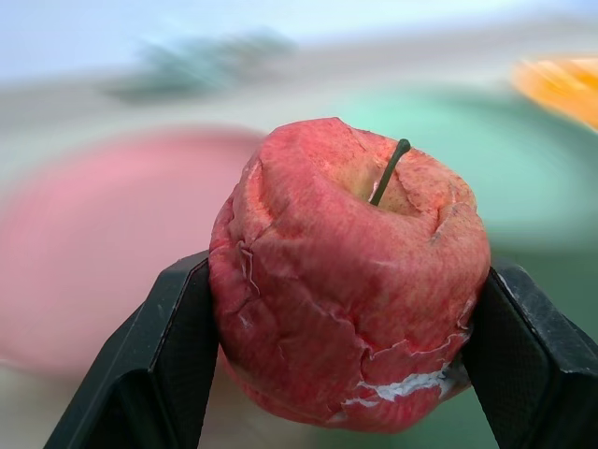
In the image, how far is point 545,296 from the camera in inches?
2.73

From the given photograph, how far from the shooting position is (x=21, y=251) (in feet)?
0.63

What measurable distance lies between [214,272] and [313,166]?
0.103ft

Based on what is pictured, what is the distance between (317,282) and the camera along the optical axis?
0.07 meters

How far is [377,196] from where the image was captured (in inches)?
3.22

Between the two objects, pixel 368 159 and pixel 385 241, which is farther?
pixel 368 159

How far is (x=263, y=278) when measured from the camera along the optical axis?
7.0cm

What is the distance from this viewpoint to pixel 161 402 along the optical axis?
0.06 meters

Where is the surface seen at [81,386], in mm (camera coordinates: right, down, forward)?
(-34, 26, 58)

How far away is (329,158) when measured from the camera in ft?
0.27

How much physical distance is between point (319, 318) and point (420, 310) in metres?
0.02

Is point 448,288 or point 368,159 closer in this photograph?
point 448,288

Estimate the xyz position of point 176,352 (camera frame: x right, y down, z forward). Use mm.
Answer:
(-22, 23, 66)

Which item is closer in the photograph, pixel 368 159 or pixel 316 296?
pixel 316 296

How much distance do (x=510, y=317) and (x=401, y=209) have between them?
0.03m

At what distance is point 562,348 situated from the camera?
6.0 cm

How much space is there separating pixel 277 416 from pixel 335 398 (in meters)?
0.02

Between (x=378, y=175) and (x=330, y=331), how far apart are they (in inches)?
1.54

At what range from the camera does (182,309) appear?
0.07 meters

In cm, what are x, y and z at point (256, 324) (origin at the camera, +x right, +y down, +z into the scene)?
(-0.8, 1.9, 7.2)
